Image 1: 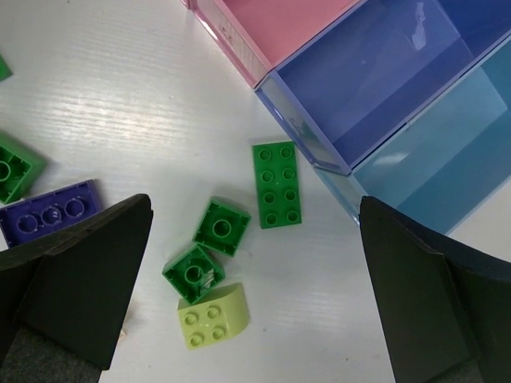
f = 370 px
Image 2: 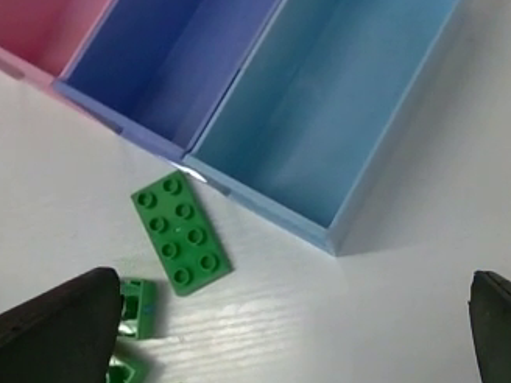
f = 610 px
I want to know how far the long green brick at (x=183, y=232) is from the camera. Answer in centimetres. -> 33.6 cm.
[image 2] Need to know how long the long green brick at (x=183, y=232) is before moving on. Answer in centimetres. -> 6.4 cm.
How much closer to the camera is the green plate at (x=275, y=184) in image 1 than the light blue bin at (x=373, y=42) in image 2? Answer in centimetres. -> 7.9 cm.
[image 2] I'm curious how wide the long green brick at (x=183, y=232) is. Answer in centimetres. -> 3.3 cm.
